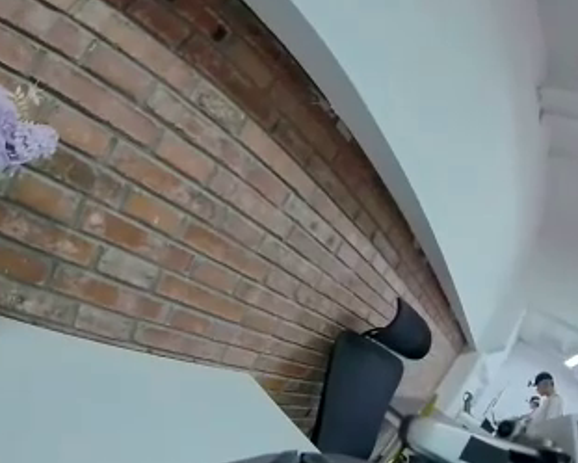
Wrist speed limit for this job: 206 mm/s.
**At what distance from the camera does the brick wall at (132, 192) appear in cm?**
Around 49.0cm.

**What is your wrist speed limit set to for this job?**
206 mm/s

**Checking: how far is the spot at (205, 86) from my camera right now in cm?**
Around 53.3cm.

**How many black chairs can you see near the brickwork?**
I can see one black chair.

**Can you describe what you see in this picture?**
A tilted, wide-angle view of a room shows a brick wall, a pale wall, a plain white surface, a black chair, some purple flowers at the left edge and a person in a dark cap in the background.

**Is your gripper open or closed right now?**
Can't tell from this view

